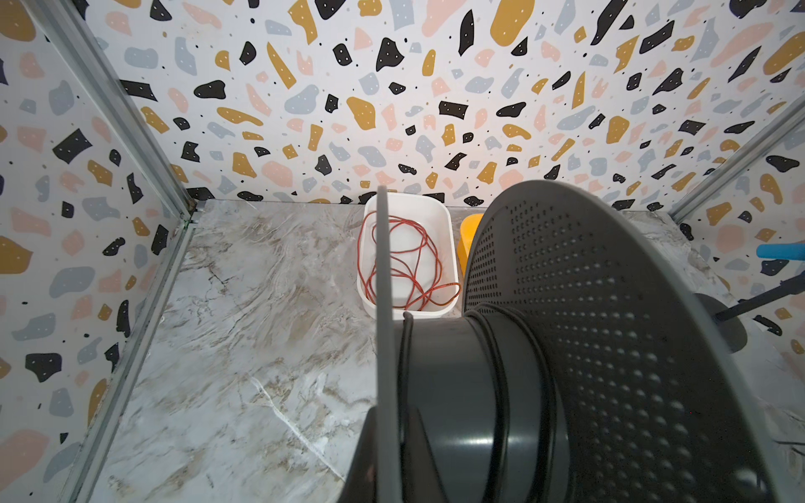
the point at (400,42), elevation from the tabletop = 28.1 centimetres
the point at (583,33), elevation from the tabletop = 31.4 centimetres
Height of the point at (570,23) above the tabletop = 32.2 centimetres
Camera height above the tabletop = 44.3 centimetres
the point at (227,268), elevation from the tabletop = 0.0 centimetres
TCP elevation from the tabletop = 33.7 centimetres
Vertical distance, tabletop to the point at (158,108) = 16.9 centimetres
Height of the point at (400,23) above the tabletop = 30.1 centimetres
